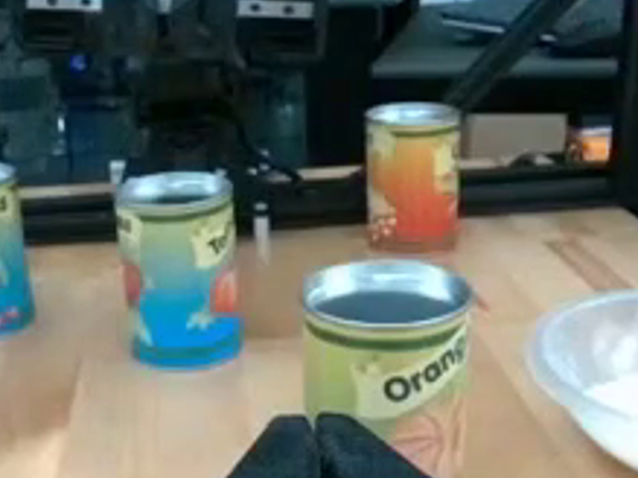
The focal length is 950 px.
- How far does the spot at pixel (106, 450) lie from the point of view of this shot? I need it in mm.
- Approximately 446 millimetres
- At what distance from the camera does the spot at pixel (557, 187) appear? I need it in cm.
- Approximately 81 centimetres
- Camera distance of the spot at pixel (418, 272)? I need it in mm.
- Approximately 400 millimetres
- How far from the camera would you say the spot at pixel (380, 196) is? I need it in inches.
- Approximately 28 inches
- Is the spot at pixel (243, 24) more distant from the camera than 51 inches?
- No
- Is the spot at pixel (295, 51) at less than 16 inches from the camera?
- No
